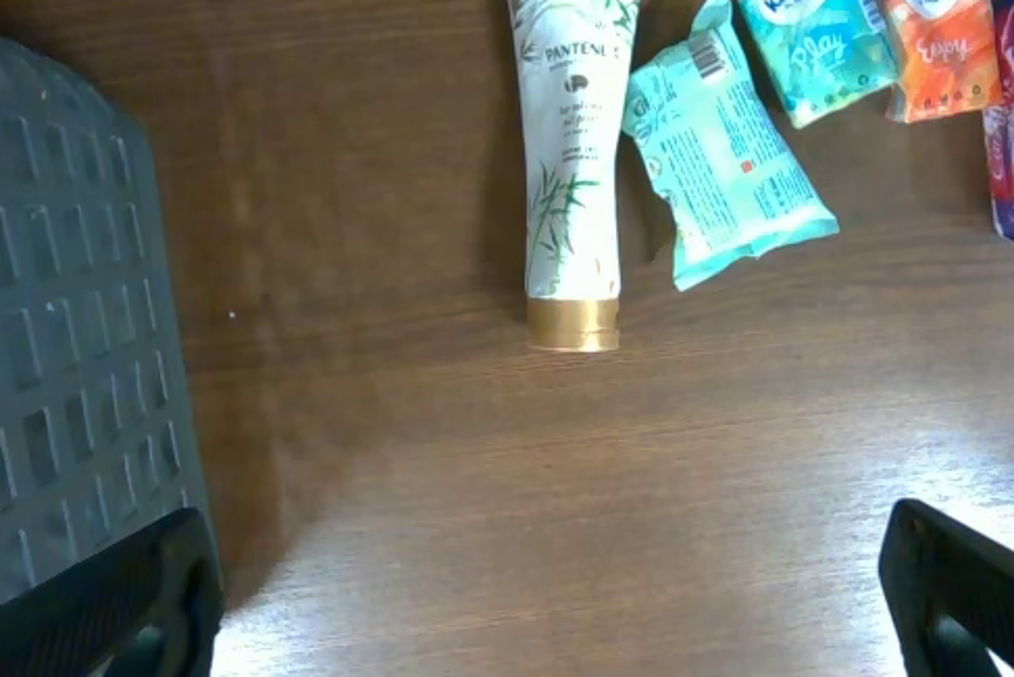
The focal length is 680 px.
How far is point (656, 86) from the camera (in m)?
0.334
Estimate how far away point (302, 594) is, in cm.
40.3
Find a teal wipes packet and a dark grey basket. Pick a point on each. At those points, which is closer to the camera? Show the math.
Teal wipes packet: pixel (729, 180), depth ≈ 32.8 cm
Dark grey basket: pixel (40, 436), depth ≈ 24.2 cm
Depths: 24.2 < 32.8
Closer to the camera: dark grey basket
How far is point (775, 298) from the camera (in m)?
0.377
